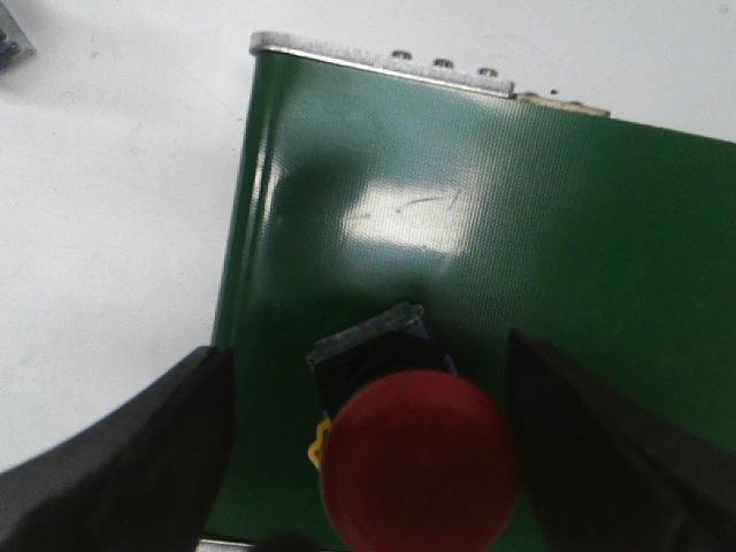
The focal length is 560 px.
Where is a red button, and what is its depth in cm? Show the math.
Location: (420, 472)
Opposite edges: (322, 460), (518, 460)
Apparent span = 518 - 322 = 196 px
Real span ~ 3.8 cm
Distance from the camera = focal length * real span / apparent span = 560 * 3.8 / 196 = 10.9 cm
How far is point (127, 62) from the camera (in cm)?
23.0
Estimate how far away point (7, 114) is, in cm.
22.8
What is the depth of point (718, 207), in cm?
18.4
